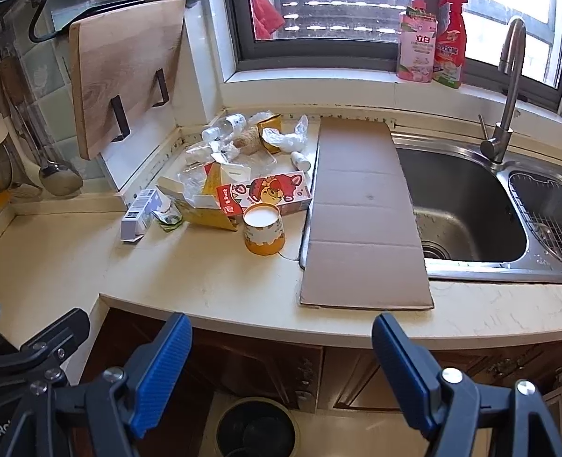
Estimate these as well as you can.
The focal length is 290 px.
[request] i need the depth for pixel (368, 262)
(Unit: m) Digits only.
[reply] 0.356
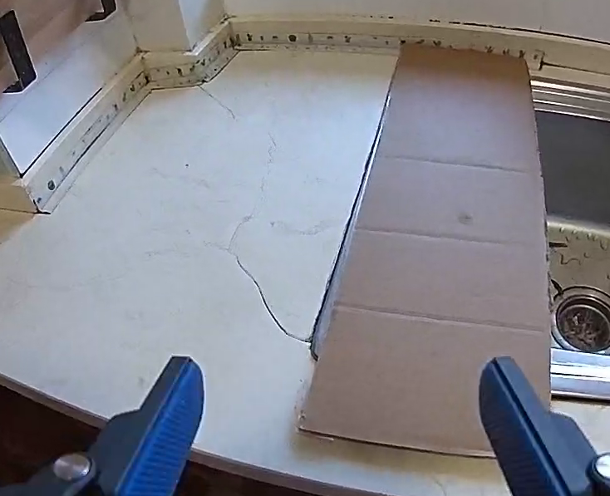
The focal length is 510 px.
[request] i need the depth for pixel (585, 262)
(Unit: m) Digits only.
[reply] 0.611
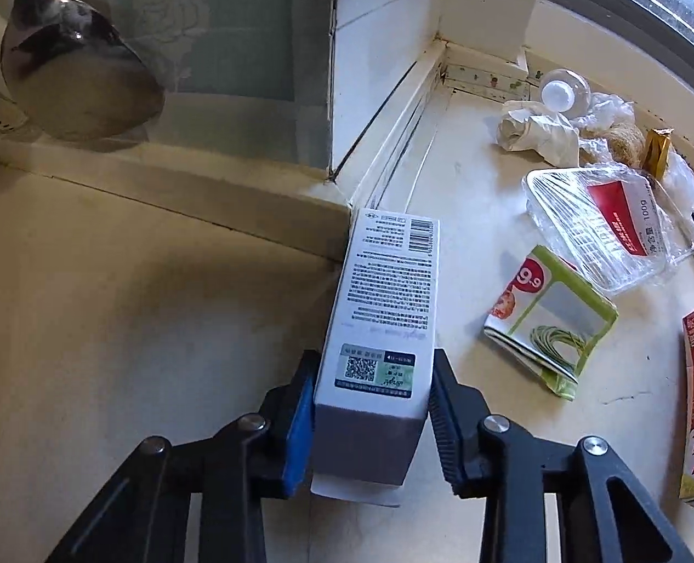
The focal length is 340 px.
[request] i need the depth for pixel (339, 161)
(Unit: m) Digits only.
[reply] 0.142
